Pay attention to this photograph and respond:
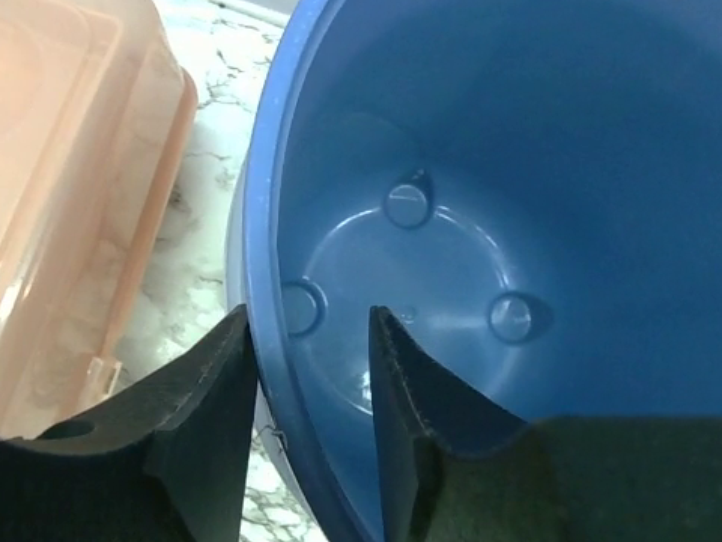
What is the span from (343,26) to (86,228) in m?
0.16

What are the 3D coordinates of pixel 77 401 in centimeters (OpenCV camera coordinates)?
(-14.7, 6.8, 30.3)

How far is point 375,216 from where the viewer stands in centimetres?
30.6

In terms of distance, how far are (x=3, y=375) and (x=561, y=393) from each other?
0.25m

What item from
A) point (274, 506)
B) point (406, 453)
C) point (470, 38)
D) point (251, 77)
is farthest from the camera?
point (251, 77)

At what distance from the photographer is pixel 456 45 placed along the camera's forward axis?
0.23 meters

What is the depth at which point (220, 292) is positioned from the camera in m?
0.45

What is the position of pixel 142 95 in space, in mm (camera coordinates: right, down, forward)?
(-107, -86, 280)

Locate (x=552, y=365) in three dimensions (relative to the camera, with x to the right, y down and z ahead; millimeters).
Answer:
(97, 47, 304)

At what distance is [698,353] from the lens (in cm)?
26.3

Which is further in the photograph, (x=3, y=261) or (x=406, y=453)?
(x=3, y=261)

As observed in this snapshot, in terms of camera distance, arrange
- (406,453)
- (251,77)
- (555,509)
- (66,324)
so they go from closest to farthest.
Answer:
(555,509) → (406,453) → (66,324) → (251,77)

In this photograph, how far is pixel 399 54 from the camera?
0.22 meters

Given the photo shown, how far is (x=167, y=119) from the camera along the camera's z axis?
1.090 feet

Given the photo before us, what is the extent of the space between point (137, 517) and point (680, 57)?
0.25m

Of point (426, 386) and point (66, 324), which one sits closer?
point (426, 386)

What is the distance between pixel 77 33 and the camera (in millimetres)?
249

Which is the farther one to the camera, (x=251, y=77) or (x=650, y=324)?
(x=251, y=77)

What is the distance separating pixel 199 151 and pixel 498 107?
276 mm

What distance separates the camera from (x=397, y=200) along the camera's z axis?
0.31 metres

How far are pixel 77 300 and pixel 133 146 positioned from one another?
80 mm

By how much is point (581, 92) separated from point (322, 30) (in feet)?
0.50

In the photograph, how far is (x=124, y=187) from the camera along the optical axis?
29.3 cm
